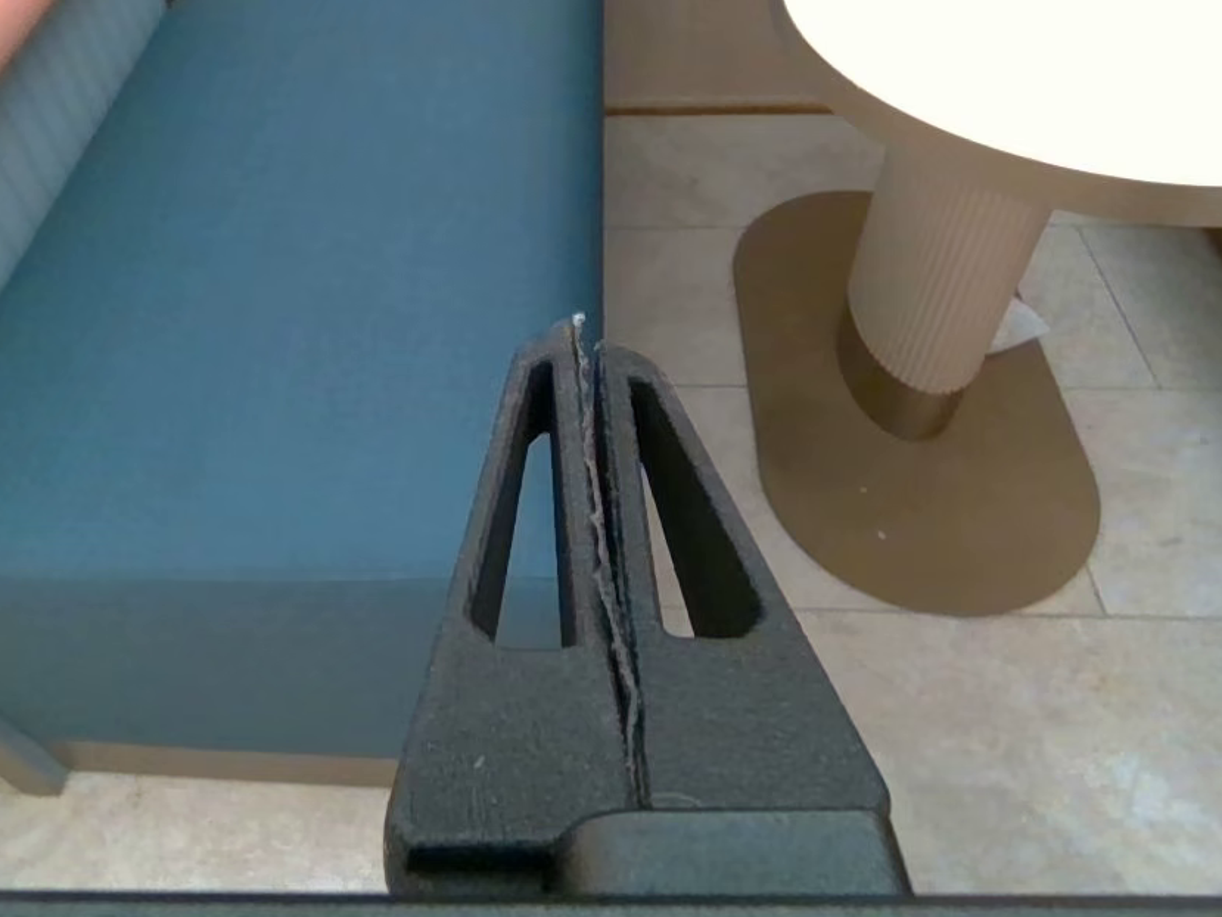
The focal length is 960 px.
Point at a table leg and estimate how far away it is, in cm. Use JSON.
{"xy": [924, 472], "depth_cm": 117.0}
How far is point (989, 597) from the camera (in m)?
1.061
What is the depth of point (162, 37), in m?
1.034
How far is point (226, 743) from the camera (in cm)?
79.8
